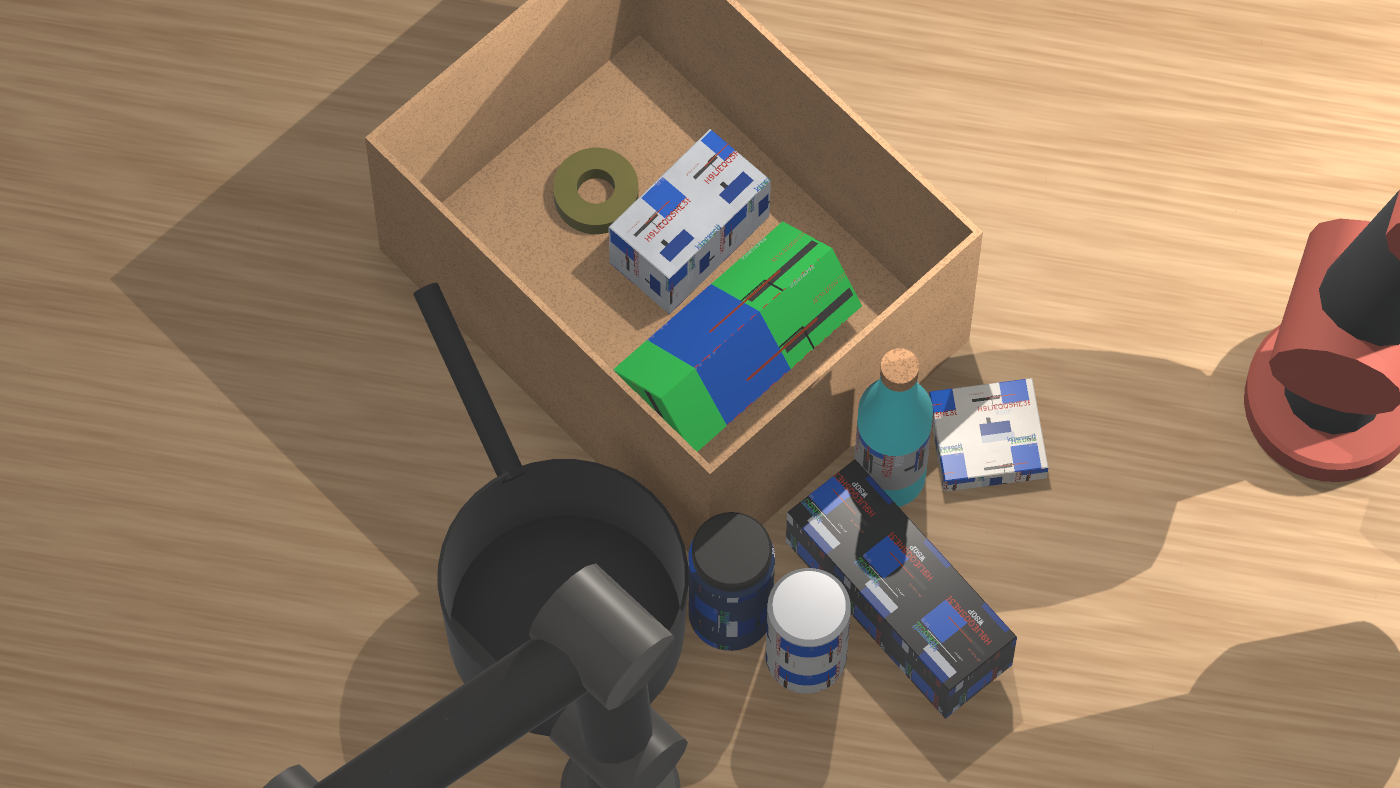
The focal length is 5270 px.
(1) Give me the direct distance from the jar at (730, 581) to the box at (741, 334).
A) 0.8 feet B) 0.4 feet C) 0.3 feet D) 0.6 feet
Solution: A
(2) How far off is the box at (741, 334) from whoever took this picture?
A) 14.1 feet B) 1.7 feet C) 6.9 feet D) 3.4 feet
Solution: A
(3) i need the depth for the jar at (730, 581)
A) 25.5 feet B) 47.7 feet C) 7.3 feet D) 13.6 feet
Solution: D
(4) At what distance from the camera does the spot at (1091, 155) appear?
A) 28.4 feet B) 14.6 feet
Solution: B
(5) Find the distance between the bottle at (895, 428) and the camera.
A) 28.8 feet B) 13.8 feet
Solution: B
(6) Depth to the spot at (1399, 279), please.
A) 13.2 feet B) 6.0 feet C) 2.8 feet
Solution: A
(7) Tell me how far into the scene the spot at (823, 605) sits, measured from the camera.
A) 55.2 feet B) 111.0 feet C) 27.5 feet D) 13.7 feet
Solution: D
